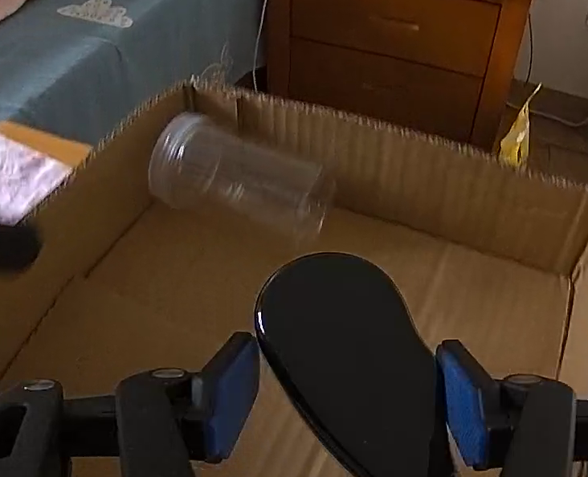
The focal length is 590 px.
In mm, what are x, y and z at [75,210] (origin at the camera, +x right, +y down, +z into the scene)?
(-109, -13, 286)

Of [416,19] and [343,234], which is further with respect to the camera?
[416,19]

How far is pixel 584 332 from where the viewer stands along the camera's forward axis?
0.24 m

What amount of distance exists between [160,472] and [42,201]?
0.738 feet

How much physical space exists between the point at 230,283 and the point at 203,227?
4.3 cm

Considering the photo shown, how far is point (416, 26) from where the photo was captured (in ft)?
3.20

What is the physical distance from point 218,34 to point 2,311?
2.587 ft

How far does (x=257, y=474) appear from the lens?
0.765 ft

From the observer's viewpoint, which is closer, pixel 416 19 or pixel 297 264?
pixel 297 264

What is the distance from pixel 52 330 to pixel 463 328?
0.20 meters

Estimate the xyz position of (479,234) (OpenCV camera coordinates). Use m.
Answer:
(0.101, -0.002, 0.316)

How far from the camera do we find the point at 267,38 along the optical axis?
3.602 ft

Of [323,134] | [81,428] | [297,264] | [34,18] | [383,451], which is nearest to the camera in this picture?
[81,428]

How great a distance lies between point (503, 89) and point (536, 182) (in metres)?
0.80

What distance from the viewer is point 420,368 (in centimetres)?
13.2

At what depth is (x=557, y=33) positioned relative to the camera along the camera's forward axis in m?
1.25

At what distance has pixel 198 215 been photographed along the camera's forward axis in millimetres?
341

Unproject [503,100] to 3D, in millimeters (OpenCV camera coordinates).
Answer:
(376, -248, 1017)

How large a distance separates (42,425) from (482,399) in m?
0.07

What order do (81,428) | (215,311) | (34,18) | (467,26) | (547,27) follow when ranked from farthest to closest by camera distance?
(547,27), (467,26), (34,18), (215,311), (81,428)

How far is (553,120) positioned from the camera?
54.64 inches

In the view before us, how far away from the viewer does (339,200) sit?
1.125 ft

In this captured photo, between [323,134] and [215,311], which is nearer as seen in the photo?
[215,311]
